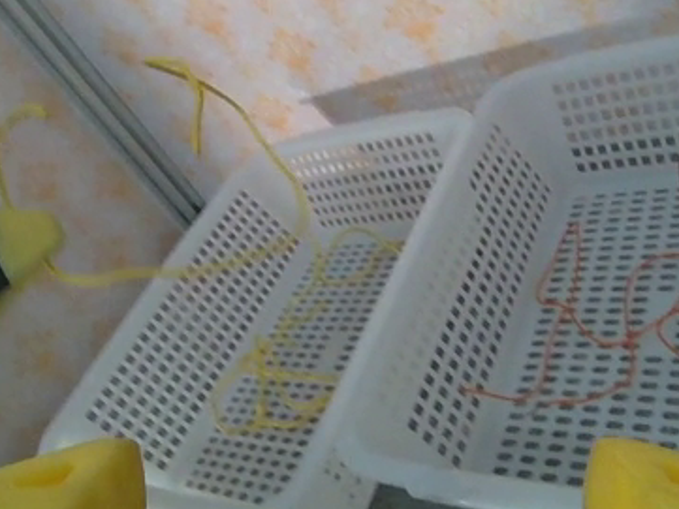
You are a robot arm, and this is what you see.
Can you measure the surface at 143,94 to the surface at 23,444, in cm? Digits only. 40.5
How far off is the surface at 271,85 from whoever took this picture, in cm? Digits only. 75.2
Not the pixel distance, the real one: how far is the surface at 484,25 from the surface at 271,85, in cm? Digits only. 25.0
